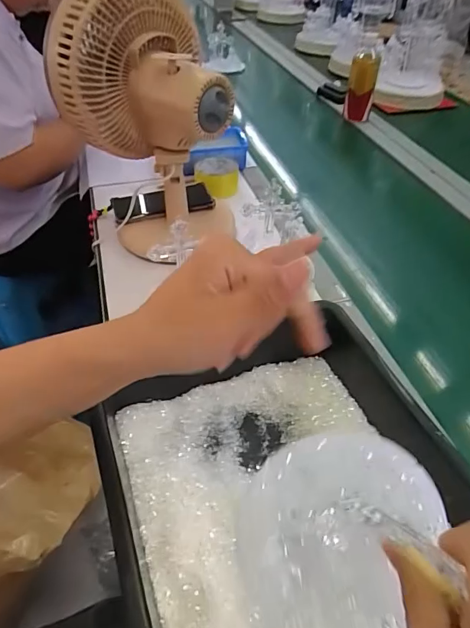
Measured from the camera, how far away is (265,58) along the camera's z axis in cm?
160.0

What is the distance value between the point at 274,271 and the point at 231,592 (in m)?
0.244

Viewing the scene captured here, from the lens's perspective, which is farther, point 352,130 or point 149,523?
point 352,130

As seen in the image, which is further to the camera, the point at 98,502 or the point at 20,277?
the point at 20,277

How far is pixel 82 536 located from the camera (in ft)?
2.665

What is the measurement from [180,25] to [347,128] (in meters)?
0.677

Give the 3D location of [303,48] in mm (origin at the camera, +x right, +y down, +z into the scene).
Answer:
(230, -895, 1467)

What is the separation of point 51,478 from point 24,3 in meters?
0.943

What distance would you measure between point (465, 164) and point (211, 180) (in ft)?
2.906

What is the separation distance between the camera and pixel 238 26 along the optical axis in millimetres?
1815

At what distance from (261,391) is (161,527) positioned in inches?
7.15

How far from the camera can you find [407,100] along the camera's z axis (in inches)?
44.98

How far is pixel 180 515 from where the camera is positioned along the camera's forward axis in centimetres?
36.0

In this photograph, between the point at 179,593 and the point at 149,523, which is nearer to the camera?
the point at 179,593

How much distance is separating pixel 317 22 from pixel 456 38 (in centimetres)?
46.8

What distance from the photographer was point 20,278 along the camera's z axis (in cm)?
104.5

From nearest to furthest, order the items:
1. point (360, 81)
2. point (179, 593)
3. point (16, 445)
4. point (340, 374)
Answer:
point (179, 593), point (340, 374), point (16, 445), point (360, 81)

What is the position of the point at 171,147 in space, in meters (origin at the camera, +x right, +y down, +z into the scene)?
(-0.089, -0.234, 0.612)

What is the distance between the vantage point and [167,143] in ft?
1.999

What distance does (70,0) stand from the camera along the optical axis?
19.53 inches

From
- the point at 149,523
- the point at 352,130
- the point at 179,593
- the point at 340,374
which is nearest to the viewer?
the point at 179,593

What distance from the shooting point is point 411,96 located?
1.159 m

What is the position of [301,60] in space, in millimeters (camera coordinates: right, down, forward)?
(228, -872, 1496)
